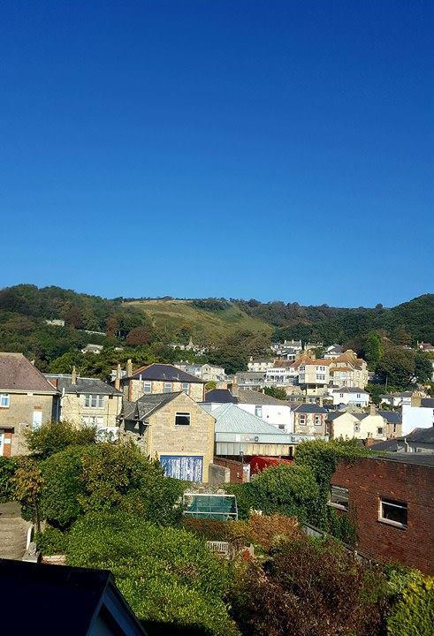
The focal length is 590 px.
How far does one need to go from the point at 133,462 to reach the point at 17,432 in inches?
604

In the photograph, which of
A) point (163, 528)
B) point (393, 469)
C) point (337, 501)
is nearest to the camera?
point (163, 528)

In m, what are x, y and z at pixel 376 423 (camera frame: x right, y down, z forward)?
(21.03, 13.88, 78.12)

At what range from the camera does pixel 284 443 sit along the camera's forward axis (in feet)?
133

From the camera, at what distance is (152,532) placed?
16984 mm

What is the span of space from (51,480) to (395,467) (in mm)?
12995

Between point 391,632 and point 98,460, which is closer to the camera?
point 391,632

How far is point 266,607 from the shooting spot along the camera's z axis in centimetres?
1184

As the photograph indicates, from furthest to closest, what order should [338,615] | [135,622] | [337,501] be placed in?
[337,501] → [338,615] → [135,622]

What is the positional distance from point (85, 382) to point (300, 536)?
127 ft

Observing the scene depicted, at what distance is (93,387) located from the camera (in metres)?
52.1

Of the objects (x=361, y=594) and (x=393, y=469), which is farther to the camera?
(x=393, y=469)

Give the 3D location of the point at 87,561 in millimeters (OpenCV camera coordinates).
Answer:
(-3321, 6225, 15195)

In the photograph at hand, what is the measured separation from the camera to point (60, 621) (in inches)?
114

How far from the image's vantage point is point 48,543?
20875 mm

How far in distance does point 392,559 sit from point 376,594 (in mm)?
7443

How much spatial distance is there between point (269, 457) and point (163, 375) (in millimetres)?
21215

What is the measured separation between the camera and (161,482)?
23.8 m

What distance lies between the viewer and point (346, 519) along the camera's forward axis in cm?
2333

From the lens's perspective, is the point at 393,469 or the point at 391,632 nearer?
the point at 391,632

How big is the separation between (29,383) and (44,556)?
62.9ft

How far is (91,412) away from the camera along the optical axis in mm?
51125

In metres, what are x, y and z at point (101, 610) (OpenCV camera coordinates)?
(-0.63, 1.58, 3.21)
